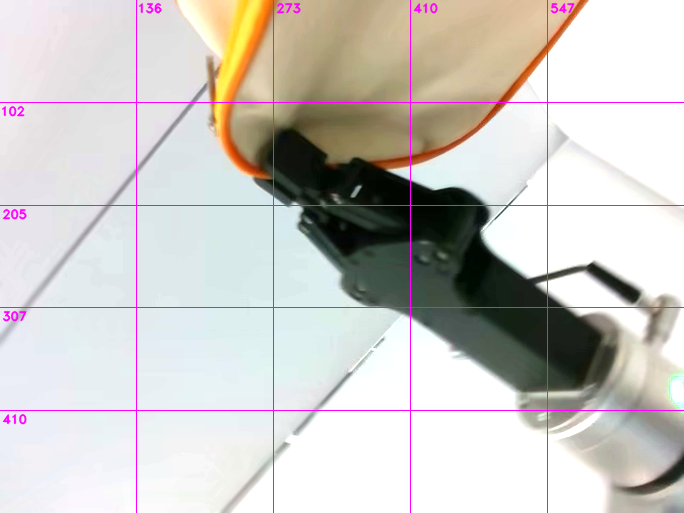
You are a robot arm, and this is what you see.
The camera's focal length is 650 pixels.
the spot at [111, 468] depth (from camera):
27.7 inches.
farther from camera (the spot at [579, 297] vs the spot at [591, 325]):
The spot at [579, 297].
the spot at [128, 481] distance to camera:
28.6 inches.
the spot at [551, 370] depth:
7.6 inches.
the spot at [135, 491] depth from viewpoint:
29.1 inches.
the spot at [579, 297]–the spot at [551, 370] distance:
21.5 inches.
